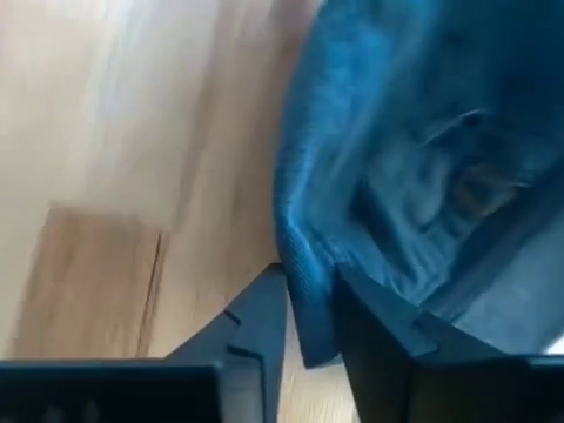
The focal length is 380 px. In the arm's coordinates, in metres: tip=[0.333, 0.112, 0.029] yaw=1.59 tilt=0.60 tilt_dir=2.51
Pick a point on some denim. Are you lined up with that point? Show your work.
Denim: pixel (461, 186)
Going straight down, the gripper lands at: (313, 278)
Error right in the picture ~ 0.065 m
Error up in the picture ~ 0.032 m
Picture right, in the arm's axes = (cos(yaw), sin(yaw)) = (cos(1.59), sin(1.59)) = (-0.019, 1.000)
Picture up, in the arm's axes = (-sin(yaw), cos(yaw)) = (-1.000, -0.019)
Move = error right * picture right + error up * picture up = 0.065 * (-0.019, 1.000) + 0.032 * (-1.000, -0.019) = (-0.033, 0.064) m
Goal = tip + move = (0.333, 0.112) + (-0.033, 0.064) = (0.300, 0.176) m
Distance to move = sqrt((-0.033)**2 + 0.064**2) = 0.072 m
Lined up (within 0.02 m)? 0.072 >= 0.02, so no
